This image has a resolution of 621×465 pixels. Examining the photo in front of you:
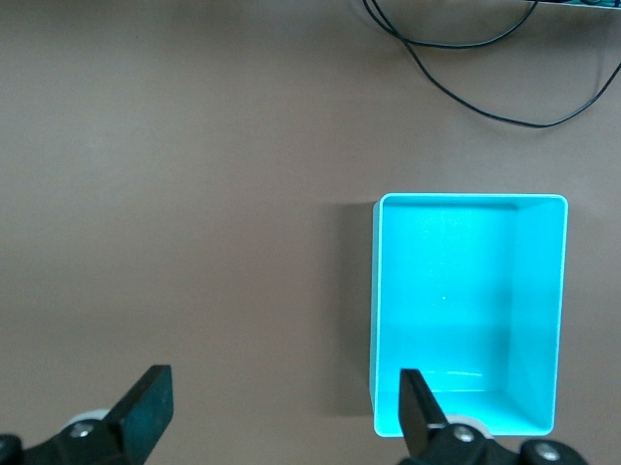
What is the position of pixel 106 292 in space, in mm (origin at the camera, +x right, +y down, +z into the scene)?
(-308, 90, 581)

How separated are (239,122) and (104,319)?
0.36 m

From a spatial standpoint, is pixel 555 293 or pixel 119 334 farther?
pixel 119 334

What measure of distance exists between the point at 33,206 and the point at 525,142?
29.25 inches

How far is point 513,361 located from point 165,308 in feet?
1.77

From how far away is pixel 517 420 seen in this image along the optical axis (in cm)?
52.9

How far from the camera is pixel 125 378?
1.935 feet

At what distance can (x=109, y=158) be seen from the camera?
0.57 m

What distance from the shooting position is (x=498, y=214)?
584 mm

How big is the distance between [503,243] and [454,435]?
0.55m

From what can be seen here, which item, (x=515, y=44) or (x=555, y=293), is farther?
(x=515, y=44)

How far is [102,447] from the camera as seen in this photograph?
9.9 centimetres

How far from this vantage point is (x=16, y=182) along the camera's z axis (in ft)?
1.86

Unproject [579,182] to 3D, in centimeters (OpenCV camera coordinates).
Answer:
(41.2, -7.6, 58.1)

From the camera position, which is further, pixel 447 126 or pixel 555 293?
pixel 447 126

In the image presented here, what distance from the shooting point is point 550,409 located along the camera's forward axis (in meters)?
0.50

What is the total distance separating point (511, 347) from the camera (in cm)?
59.5

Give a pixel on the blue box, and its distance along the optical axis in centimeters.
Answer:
[469, 313], 59.4 centimeters
